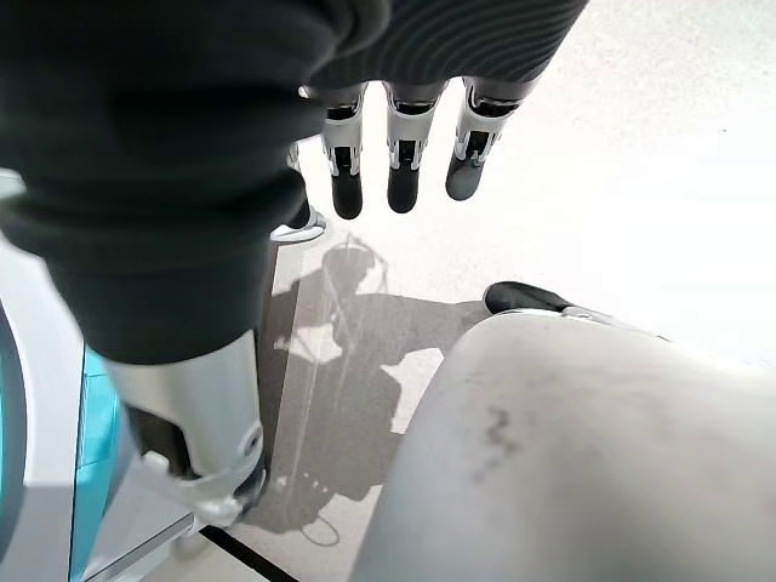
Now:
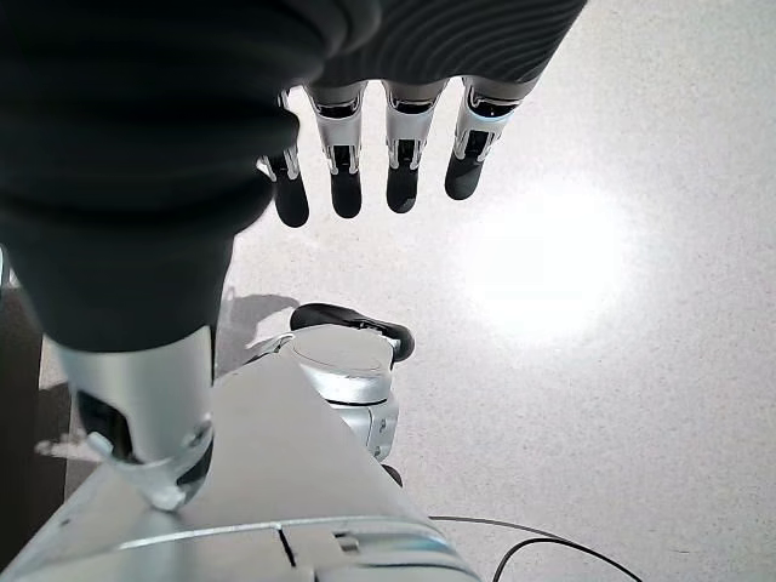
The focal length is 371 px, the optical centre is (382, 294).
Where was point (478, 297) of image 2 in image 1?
[720, 297]
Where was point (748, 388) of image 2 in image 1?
out of view
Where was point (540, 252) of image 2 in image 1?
out of view
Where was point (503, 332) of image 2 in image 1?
[748, 343]
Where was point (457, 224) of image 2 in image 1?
[709, 207]
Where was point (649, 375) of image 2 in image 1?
out of view
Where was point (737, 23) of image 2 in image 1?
out of view
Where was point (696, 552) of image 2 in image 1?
out of view
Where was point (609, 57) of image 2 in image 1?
out of view
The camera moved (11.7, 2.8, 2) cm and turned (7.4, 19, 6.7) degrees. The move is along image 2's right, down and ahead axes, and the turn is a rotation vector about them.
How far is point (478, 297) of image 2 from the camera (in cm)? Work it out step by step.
Match in image 1: (720, 297)
Lens distortion: small
With the camera's turn undone = (720, 297) rotated by (-7.4, -19, -6.7) degrees = (544, 315)
Disparity in x = 544 − 478 = 66 px
Pixels from centre = 544 − 382 = 162 px
Depth = (focal length × move right − pixels from centre × move ahead) ÷ disparity = (371 × 11.7 − 162 × 2) ÷ 66 = (4340.7 − 324) ÷ 66 = 4016.7 ÷ 66 = 60.9 cm
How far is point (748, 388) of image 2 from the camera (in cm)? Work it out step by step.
Match in image 1: out of view, so can't triangulate
Depth ≈ 55.6 cm
